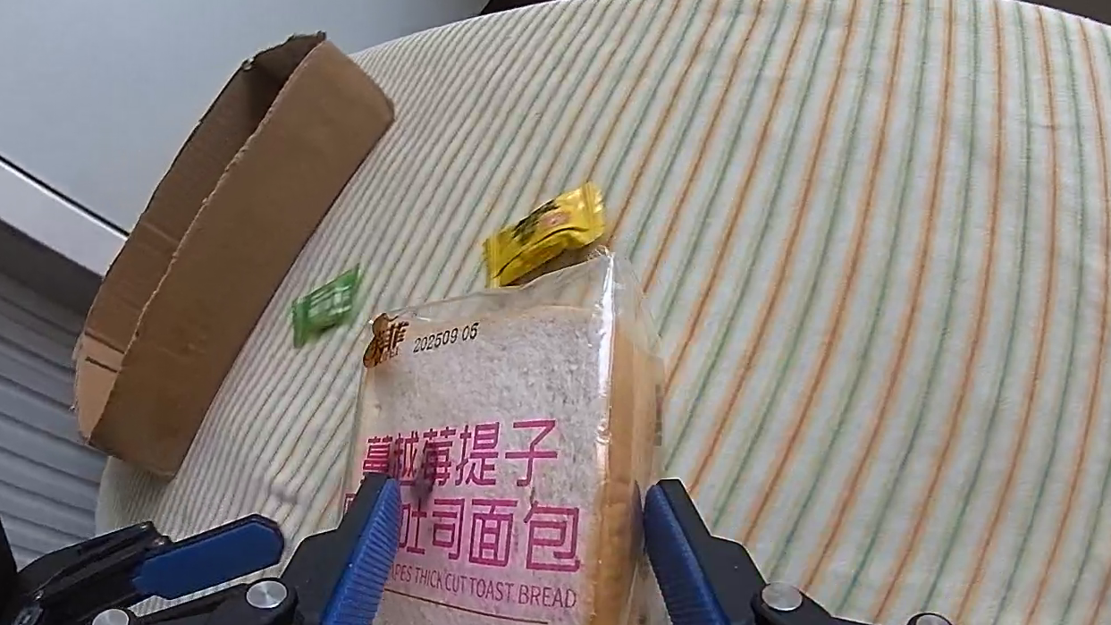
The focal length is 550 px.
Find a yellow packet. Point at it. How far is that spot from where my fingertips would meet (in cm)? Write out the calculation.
Where the fingertips would meet: pixel (517, 499), depth ≈ 12.9 cm
Yellow packet: pixel (569, 221), depth ≈ 17.2 cm
Forward = object depth − fingertip depth = 17.2 − 12.9 = 4.3 cm
Right of the fingertips ≈ 1.7 cm
Down from the fingertips ≈ -7.7 cm
Total distance = √(forward² + right² + down²) = √(4.3² + 1.7² + (-7.7)²) = 9.0 cm
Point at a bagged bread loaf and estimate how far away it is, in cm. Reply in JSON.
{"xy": [510, 410], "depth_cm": 11.2}
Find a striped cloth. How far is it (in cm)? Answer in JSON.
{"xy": [922, 237], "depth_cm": 11.1}
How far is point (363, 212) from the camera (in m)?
0.256
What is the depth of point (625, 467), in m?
0.104
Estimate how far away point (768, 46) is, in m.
0.161
